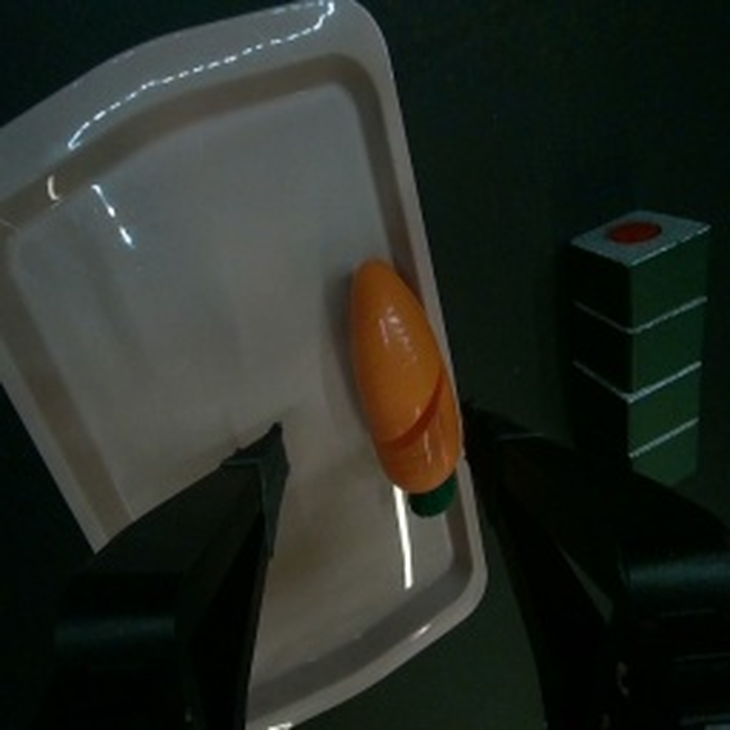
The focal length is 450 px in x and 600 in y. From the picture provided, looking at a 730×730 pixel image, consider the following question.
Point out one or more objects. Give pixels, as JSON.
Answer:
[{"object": "pink tray", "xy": [201, 315]}]

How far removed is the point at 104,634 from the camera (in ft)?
0.227

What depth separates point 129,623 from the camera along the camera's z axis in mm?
69

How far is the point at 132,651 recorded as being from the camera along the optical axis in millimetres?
69
